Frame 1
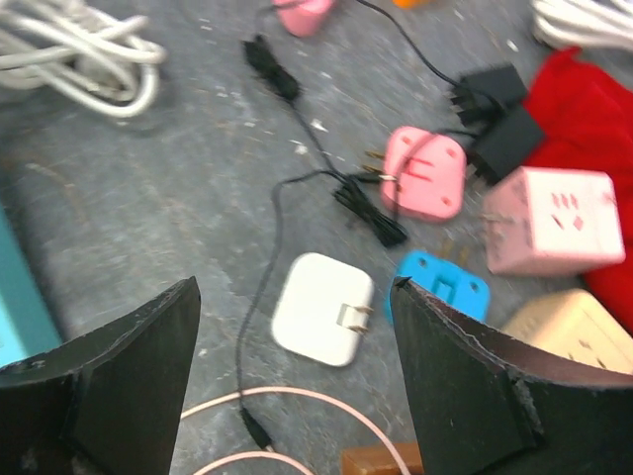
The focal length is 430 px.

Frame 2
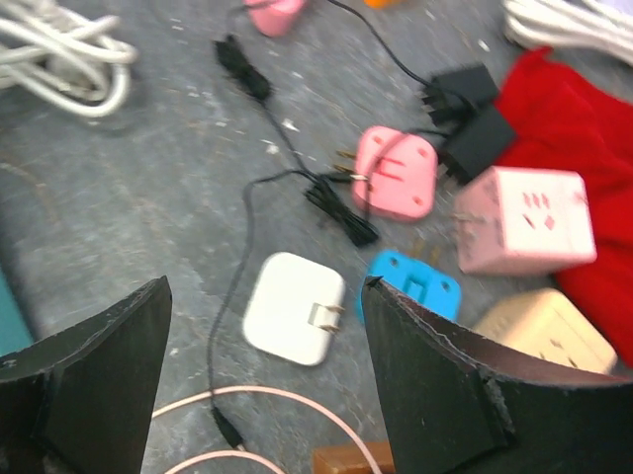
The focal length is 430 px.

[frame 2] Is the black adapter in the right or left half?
right

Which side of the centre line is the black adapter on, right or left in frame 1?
right

